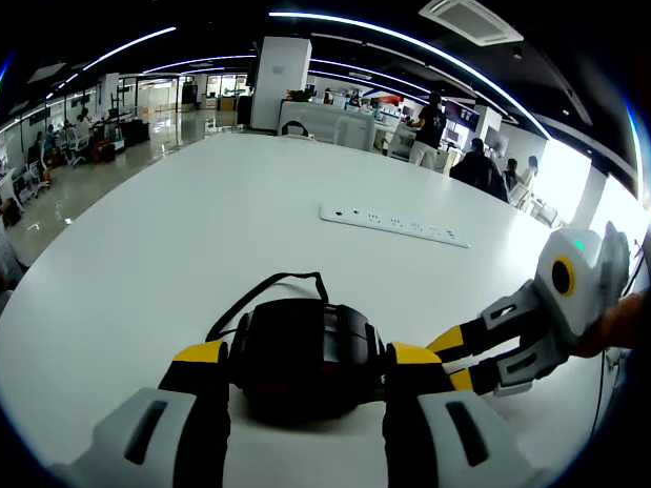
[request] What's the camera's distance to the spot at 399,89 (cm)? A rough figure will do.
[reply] About 507 cm.
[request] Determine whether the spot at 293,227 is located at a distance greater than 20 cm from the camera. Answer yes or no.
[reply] Yes.
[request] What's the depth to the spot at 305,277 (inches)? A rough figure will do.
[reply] About 8 in.
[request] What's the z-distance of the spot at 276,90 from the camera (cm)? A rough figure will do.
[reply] About 419 cm.
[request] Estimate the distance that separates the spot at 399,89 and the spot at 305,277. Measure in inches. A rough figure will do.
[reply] About 275 in.
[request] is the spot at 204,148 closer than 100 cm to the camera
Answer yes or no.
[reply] Yes.
